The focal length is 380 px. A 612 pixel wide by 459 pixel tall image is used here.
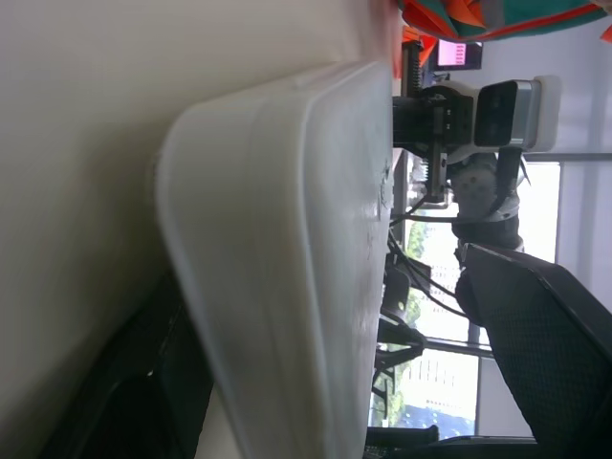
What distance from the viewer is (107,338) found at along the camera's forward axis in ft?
0.214

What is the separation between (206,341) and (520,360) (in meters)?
0.062

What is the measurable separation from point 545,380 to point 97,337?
0.080m

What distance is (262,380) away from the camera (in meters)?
0.062

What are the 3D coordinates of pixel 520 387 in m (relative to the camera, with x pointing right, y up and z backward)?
(0.044, -0.032, -0.076)

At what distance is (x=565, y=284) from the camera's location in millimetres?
68

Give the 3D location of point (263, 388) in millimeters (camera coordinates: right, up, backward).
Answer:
(-7, -26, -62)

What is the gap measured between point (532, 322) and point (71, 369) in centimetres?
8.3

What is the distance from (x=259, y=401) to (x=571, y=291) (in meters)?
0.058

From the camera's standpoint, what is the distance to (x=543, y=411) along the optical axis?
2.75 inches

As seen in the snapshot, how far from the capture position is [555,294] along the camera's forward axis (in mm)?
66

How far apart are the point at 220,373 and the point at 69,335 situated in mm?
25

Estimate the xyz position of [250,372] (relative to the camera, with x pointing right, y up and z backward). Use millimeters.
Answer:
(-9, -23, -62)

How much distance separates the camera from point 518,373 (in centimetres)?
7.7

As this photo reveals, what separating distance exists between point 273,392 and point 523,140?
0.254m

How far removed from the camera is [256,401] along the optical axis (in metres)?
0.064

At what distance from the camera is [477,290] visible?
3.85 inches

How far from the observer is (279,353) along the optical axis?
0.195ft
